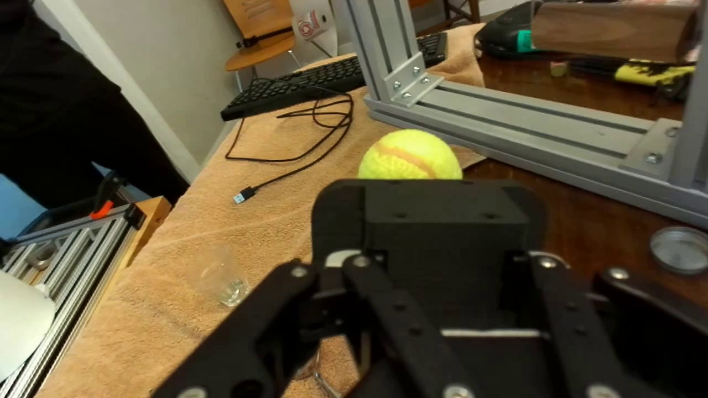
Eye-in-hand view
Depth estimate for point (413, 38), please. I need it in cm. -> 56.7 cm
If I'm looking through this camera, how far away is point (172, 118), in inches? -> 83.8 in
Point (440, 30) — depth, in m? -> 2.501 m
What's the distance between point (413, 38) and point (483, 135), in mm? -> 190 mm
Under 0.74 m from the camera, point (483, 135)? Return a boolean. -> true
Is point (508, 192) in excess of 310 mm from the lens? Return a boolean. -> false
